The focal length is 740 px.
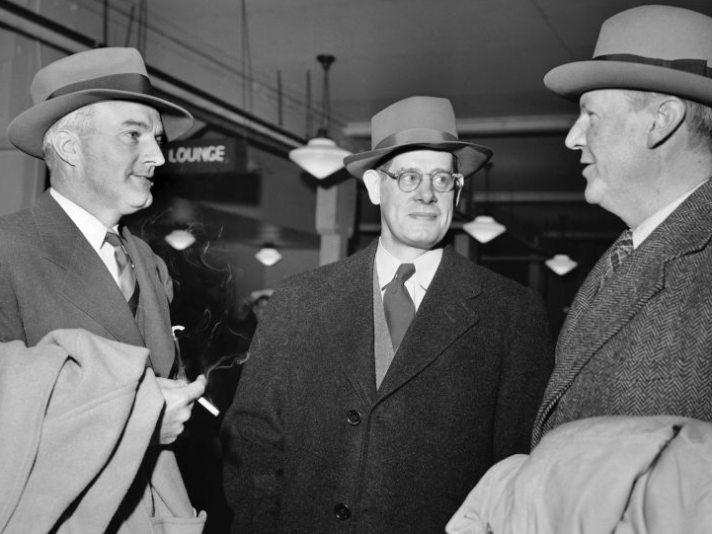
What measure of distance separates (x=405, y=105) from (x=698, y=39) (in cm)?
109

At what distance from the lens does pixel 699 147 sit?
70.1 inches

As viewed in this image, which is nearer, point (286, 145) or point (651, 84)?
point (651, 84)

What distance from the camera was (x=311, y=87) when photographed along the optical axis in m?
10.3

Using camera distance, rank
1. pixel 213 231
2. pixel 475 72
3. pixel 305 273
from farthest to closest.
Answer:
pixel 213 231, pixel 475 72, pixel 305 273

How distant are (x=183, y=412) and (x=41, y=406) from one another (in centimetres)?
32

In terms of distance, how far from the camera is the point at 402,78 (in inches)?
375

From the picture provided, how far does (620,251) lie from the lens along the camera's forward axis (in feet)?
6.45

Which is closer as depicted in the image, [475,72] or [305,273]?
[305,273]

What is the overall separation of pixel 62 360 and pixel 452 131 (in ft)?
5.29

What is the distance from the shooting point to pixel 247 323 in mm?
7161

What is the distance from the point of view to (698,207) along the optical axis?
1709 millimetres

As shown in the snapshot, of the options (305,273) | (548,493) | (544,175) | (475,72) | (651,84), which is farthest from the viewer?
(544,175)

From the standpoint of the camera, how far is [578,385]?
1754mm

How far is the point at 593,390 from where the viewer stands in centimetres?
171

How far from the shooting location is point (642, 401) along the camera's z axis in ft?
5.27

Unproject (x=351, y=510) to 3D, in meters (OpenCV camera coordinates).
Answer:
(-0.02, 0.74, 2.24)

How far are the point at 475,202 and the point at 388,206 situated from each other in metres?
16.1

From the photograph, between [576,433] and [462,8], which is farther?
[462,8]

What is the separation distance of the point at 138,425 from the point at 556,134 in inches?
429

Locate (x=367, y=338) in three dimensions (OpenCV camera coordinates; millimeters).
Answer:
(38, 232, 2421)

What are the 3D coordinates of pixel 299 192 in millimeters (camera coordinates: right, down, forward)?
(-996, -1309, 13145)

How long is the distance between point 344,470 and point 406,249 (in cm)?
76
